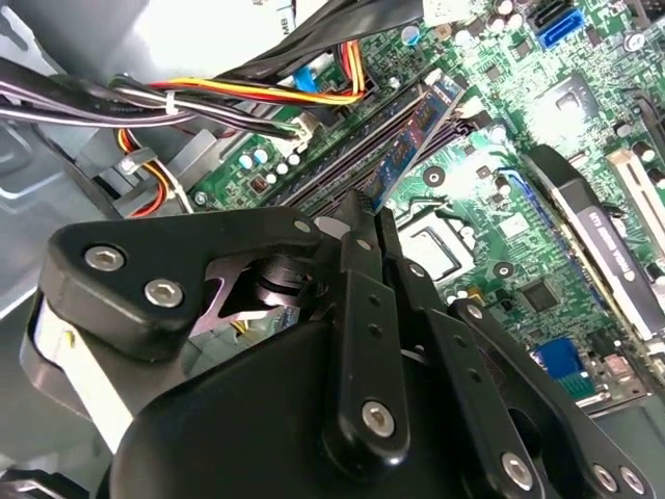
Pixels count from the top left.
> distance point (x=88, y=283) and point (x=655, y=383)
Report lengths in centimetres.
About 29.0 centimetres.
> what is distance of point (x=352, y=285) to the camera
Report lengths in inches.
About 3.8 inches.
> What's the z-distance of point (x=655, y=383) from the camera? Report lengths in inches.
About 9.2 inches.
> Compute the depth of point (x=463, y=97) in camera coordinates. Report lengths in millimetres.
About 205 millimetres.
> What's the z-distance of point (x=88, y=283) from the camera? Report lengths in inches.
About 2.7 inches.
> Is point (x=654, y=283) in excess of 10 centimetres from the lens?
Yep.
